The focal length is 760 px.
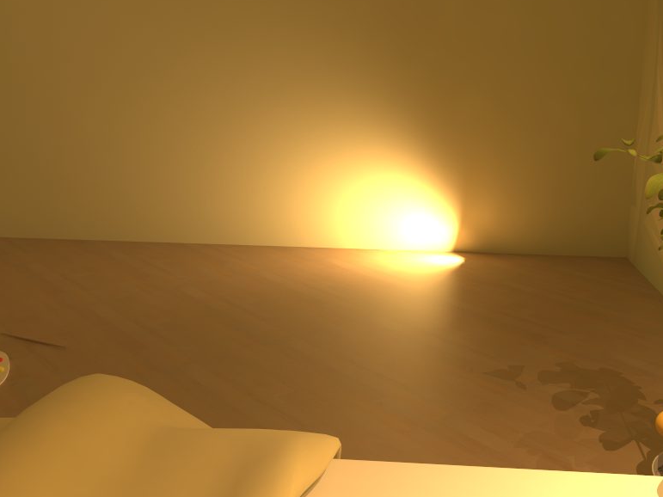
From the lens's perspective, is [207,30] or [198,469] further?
[207,30]

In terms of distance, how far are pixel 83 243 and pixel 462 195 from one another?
2007 millimetres

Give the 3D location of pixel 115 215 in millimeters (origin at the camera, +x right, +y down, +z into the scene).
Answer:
(-1153, -179, 4140)

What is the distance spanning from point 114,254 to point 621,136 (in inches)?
102

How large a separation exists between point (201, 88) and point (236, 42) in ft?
0.99

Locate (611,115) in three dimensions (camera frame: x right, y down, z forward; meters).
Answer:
(1.38, -0.65, 3.68)

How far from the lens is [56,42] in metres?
3.95

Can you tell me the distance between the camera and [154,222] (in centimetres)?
412

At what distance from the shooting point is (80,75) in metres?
3.98

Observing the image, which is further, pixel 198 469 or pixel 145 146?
pixel 145 146

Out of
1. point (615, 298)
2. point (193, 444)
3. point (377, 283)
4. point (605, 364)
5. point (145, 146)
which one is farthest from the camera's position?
point (145, 146)

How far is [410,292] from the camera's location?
3.27 m

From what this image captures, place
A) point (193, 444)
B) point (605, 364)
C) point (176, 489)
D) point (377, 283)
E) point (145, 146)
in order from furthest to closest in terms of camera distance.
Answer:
point (145, 146) > point (377, 283) > point (605, 364) > point (193, 444) > point (176, 489)

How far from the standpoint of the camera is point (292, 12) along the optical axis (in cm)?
376

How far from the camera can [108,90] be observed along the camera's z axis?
398 centimetres

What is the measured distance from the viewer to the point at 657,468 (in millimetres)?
1425

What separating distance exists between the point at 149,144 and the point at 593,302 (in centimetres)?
235

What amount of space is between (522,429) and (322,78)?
2279mm

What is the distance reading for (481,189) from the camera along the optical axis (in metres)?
3.85

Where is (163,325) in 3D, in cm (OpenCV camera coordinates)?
(-62, 28, 288)

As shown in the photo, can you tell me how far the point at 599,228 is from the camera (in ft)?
12.5

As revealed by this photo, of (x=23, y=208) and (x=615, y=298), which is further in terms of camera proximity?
(x=23, y=208)

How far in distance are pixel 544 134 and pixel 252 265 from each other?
1.58m
